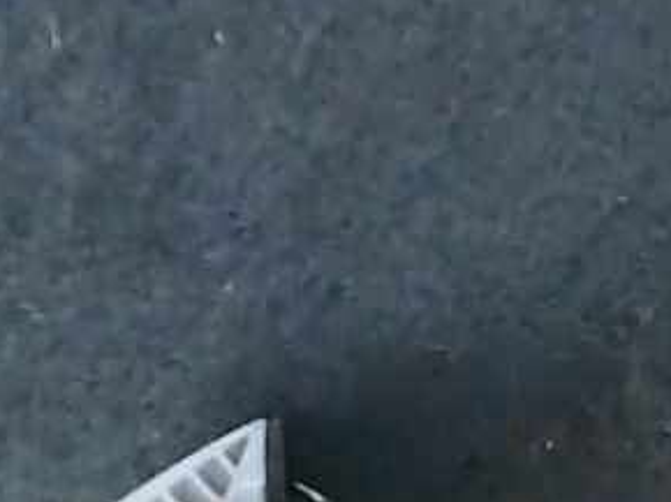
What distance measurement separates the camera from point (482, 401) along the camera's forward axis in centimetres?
11.4

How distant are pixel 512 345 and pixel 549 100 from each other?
2.6cm

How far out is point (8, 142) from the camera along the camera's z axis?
0.103 metres

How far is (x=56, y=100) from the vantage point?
0.102 m

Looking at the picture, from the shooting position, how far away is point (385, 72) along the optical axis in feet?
0.336

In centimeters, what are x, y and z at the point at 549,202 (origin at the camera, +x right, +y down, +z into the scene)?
(2.2, -0.5, 10.8)

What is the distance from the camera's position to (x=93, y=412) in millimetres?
112

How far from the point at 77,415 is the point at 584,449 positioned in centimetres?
5.6

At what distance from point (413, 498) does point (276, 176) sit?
4.0 centimetres

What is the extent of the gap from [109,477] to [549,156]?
58 millimetres

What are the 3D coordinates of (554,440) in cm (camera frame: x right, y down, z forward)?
(2.4, 2.1, 11.6)

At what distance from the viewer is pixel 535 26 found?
10.2 cm

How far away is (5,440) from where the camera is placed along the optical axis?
112mm

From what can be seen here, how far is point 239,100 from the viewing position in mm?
103

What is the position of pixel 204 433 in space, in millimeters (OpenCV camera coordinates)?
(-14, 20, 114)

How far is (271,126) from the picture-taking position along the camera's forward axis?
0.104 meters
